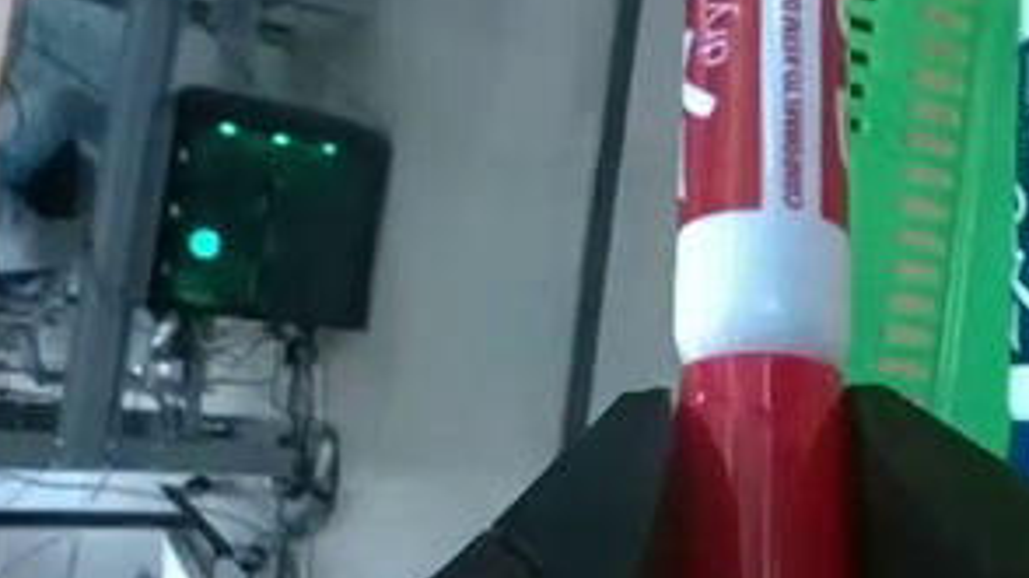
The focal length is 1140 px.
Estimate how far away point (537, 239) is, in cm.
208.3
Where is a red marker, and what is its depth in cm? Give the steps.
Location: (757, 134)
Endpoints: (684, 152), (845, 152)
Size in pixels = 845 - 684 = 161 px
Actual size: about 1.5 cm
Depth = focal length * actual size / size in pixels = 1140 * 1.5 / 161 = 10.6 cm
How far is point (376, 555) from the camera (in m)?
2.424
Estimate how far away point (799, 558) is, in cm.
9.2
